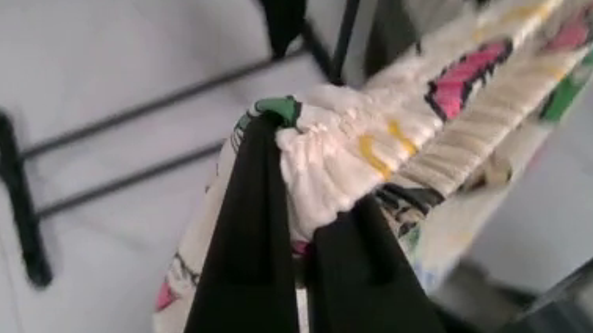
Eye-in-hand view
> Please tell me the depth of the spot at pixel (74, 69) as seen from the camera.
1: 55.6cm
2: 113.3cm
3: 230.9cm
2
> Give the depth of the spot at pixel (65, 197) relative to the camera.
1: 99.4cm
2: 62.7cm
1
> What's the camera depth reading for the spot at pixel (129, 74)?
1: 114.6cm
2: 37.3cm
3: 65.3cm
1
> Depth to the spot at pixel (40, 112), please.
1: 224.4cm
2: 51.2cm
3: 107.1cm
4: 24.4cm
3
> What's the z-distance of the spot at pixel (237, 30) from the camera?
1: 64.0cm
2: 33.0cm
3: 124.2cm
3
